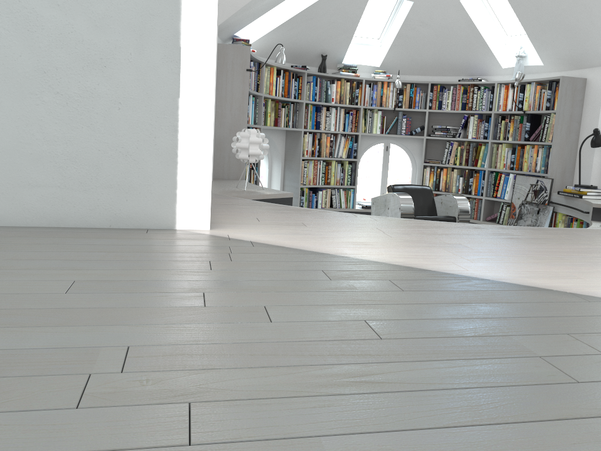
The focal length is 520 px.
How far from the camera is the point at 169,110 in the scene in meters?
2.46

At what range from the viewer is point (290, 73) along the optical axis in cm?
680

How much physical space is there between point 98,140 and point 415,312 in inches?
66.1

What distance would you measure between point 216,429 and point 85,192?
1857 mm

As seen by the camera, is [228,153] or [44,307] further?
[228,153]

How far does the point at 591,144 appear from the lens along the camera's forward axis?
5745 mm

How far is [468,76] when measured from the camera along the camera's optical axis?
24.4 ft

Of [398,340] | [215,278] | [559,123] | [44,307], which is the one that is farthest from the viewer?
[559,123]

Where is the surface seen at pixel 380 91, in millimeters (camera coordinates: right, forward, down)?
(1140, 7455, -1698)

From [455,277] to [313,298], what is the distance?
641 mm

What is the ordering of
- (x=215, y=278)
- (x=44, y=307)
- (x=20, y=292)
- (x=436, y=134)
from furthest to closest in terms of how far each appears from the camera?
1. (x=436, y=134)
2. (x=215, y=278)
3. (x=20, y=292)
4. (x=44, y=307)

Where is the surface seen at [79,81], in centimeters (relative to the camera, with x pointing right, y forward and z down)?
(-100, 236, -58)

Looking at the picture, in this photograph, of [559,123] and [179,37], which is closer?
[179,37]

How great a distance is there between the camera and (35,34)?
229cm

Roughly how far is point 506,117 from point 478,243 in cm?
479

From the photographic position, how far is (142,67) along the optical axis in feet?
7.90

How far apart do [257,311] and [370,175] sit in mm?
32458

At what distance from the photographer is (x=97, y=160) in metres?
2.43

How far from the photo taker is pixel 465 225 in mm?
3234

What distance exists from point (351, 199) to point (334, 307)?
6179 mm

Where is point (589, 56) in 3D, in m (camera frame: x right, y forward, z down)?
(3.28, 5.91, -1.74)

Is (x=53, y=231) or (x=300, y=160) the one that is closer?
(x=53, y=231)

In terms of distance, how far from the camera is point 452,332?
1370mm
